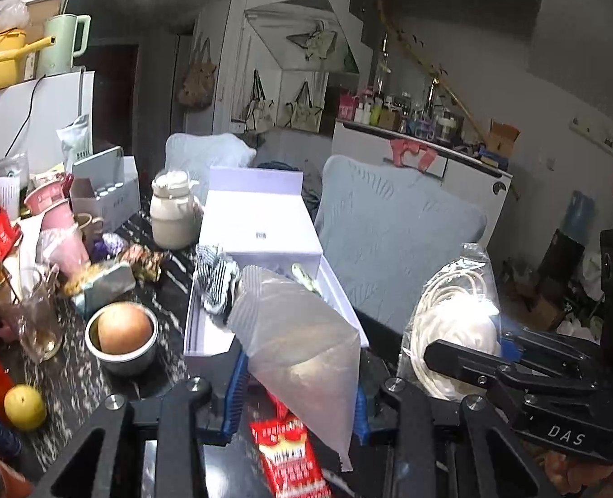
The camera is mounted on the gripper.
The pale blue chair at (393, 225) has a depth from the camera of 67.5 centimeters.
The cream jar at (172, 212) has a depth from the camera of 49.0 centimeters.
The spot at pixel (512, 249) has a depth from the camera of 201.6 centimeters.
The metal bowl at (124, 364) has a depth from the camera of 24.5 centimeters.
The dark marble table at (68, 374) has a depth from the camera of 23.4 centimeters.
The frosted translucent zip bag at (294, 338) has a depth from the camera of 9.3 centimeters.
The red snack packet at (298, 465) lies at roughly 21.6 centimeters from the camera.
From where the picture was taken, the striped cloth at (217, 280) is about 37.0 centimeters away.
